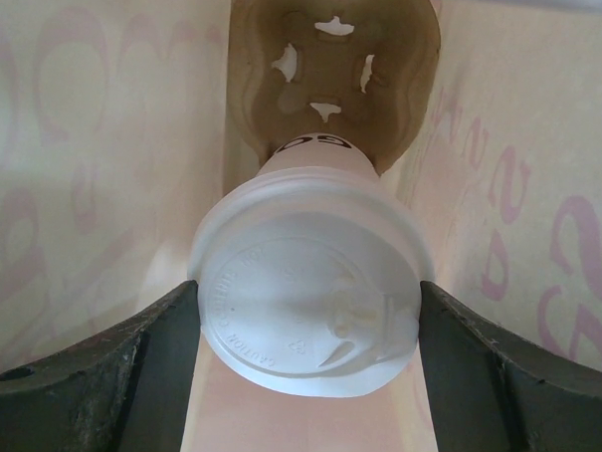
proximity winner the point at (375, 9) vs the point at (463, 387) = the point at (463, 387)
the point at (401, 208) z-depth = 132 millimeters
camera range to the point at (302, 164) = 156 millimeters
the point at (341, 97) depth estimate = 234 millimeters
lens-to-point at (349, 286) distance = 127 millimeters
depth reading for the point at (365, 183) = 130 millimeters
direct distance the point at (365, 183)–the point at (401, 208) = 14 millimeters
